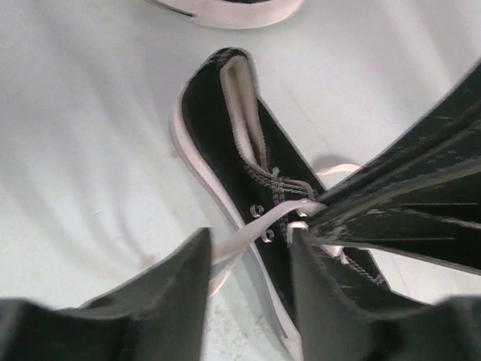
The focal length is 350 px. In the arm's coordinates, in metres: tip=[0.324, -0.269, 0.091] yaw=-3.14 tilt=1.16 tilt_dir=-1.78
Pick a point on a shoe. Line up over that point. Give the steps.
Shoe: at (234, 146)
Where the gripper would land: (194, 247)
Offset right in the image ≈ 0.006 m
Offset up in the image ≈ 0.052 m
Image right, in the arm's axes = (cos(yaw), sin(yaw)) = (cos(-3.14), sin(-3.14)) = (-1.000, -0.002)
Image up, in the arm's axes = (-sin(yaw), cos(yaw)) = (0.002, -1.000)
Move = offset right · image right + offset up · image up = 0.006 · (-1.000, -0.002) + 0.052 · (0.002, -1.000) = (-0.006, -0.052) m
New position = tip + move = (0.324, -0.269) + (-0.006, -0.052) = (0.318, -0.321) m
Length of the move = √((-0.006)² + (-0.052)²) = 0.052 m
Lined up already (within 0.02 m)? 0.052 ≥ 0.02, so no
